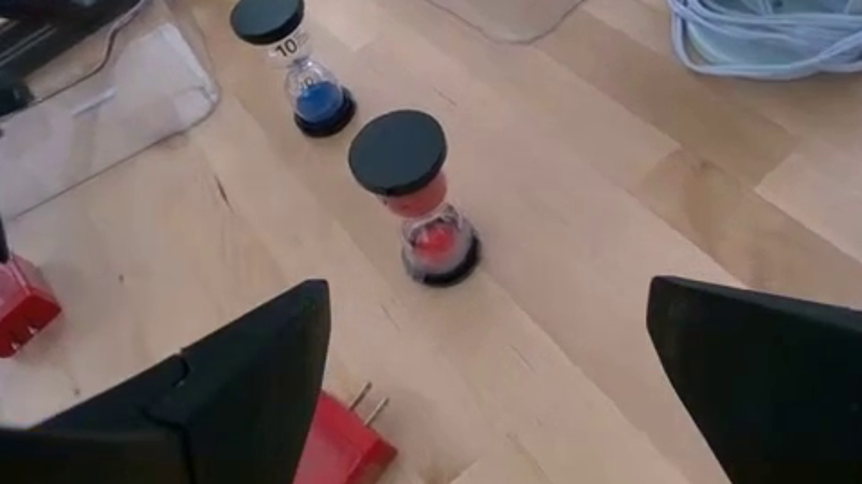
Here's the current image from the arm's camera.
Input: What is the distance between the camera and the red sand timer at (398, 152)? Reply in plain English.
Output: Somewhere near 0.269 m.
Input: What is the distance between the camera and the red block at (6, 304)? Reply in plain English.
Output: Somewhere near 0.373 m.
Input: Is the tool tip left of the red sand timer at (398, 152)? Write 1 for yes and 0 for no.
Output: 0
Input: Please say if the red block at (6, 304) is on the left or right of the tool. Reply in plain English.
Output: My answer: left.
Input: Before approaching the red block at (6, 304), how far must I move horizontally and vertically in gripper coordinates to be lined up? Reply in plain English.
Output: It's 0.292 m to the left and 0.134 m down.
